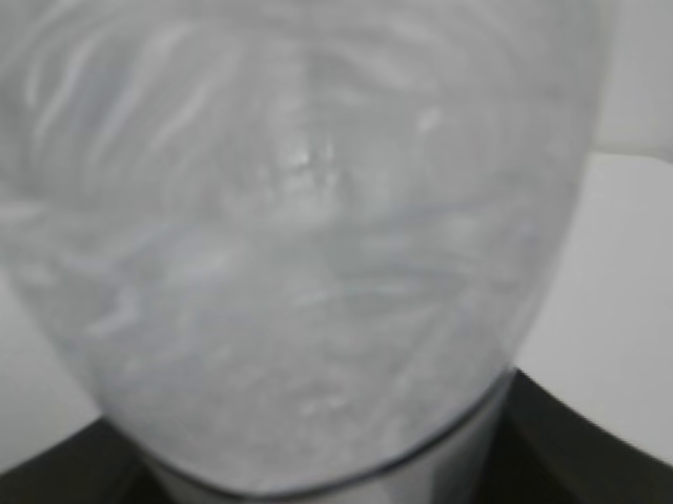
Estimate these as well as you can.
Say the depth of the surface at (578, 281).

Approximately 363 mm.

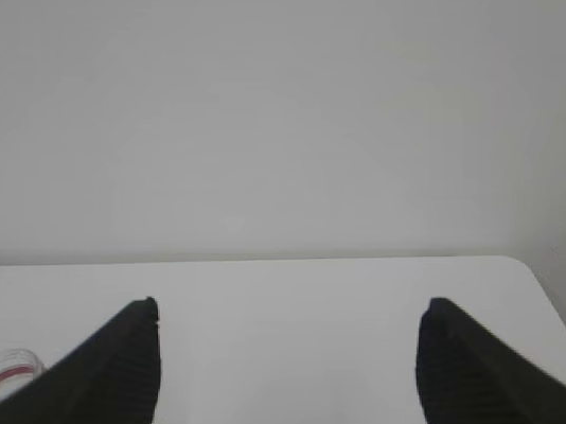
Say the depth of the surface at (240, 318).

Approximately 528 mm.

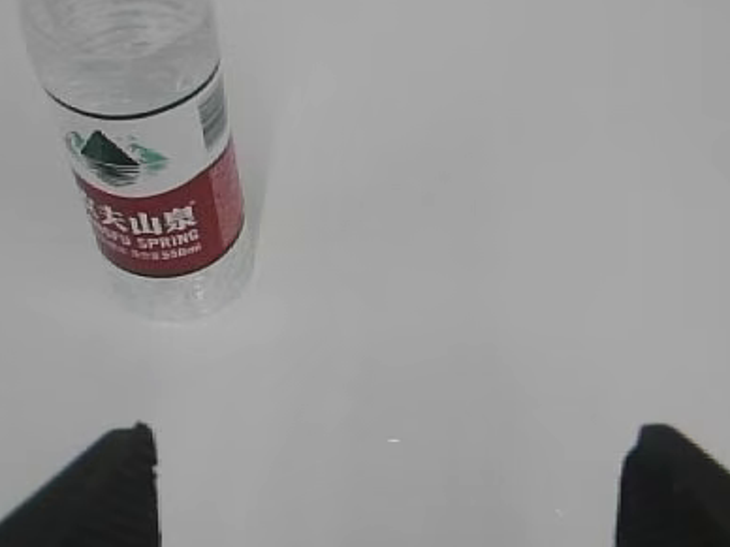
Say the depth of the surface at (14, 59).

Approximately 507 mm.

